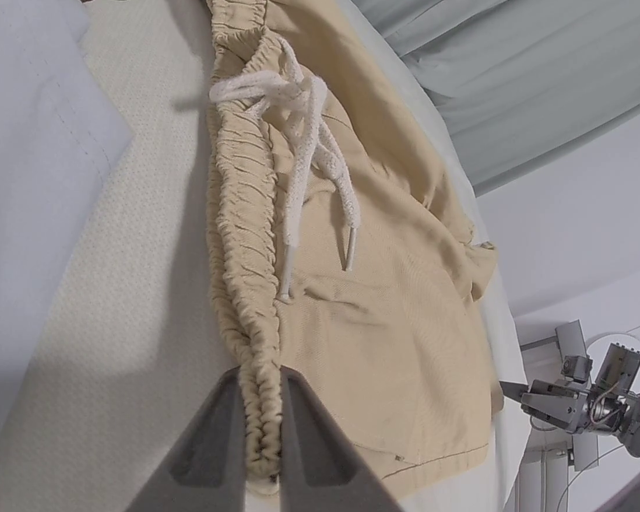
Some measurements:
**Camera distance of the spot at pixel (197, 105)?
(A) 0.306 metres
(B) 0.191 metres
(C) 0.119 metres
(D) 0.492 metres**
(C) 0.119 metres

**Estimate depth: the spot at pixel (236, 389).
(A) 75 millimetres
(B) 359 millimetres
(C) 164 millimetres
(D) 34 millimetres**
(A) 75 millimetres

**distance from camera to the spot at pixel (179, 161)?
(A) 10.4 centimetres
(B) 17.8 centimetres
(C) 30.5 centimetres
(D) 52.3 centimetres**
(A) 10.4 centimetres

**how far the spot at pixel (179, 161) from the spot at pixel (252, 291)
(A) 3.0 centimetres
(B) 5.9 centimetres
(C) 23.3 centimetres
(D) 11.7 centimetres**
(B) 5.9 centimetres

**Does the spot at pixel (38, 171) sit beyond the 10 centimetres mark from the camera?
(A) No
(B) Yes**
(A) No

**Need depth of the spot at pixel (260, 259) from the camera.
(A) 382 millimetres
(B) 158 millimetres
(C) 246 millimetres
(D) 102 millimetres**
(D) 102 millimetres

